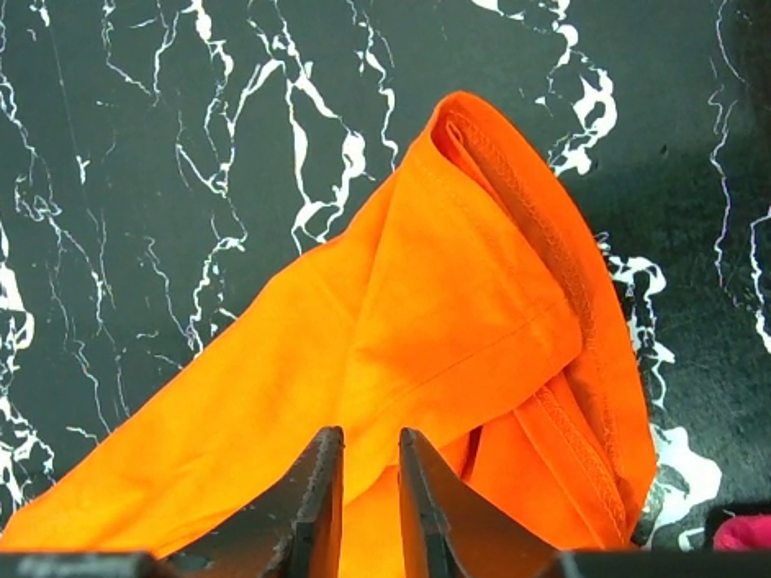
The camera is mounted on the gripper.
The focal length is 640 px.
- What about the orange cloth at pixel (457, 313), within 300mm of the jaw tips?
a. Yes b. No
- a
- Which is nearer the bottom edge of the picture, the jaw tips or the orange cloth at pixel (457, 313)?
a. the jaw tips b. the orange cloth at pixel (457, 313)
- a
